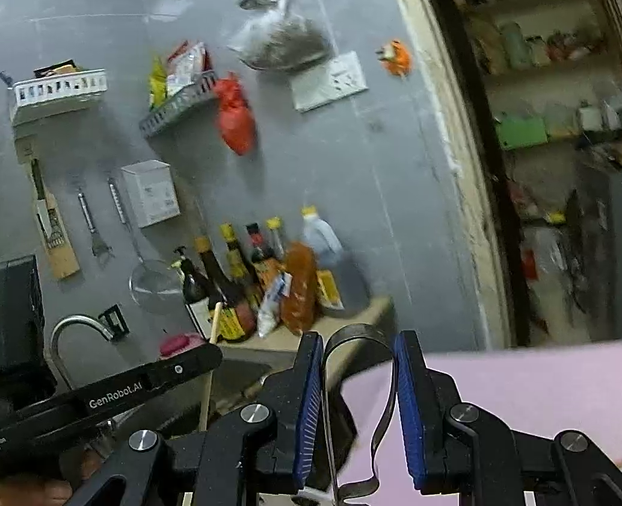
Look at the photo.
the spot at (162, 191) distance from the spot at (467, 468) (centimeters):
97.2
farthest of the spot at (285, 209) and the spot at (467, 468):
spot at (285, 209)
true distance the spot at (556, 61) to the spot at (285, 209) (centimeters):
158.6
